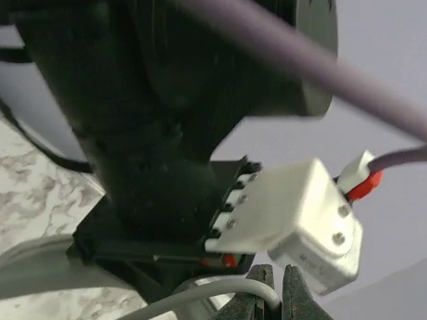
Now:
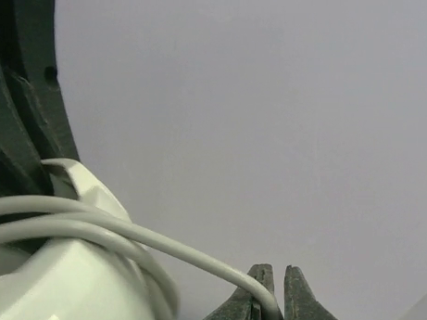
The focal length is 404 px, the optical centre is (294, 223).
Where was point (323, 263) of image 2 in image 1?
hidden
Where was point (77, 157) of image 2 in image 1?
moved
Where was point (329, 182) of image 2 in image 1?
[342, 135]
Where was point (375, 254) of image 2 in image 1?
[360, 213]
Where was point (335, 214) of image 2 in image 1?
[338, 167]
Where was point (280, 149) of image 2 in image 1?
hidden
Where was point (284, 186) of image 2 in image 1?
[300, 127]
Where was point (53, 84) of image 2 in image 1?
moved
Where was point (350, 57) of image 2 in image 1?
[402, 24]
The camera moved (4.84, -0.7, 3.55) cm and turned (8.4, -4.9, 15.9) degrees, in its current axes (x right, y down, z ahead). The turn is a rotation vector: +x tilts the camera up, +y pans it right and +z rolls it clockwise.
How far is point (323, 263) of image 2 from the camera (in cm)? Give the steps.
Same point in image 1: hidden, so can't triangulate
Estimated depth ≈ 66.5 cm
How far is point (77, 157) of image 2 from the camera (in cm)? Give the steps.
Same point in image 1: it moved, so can't triangulate
Estimated depth ≈ 16.6 cm
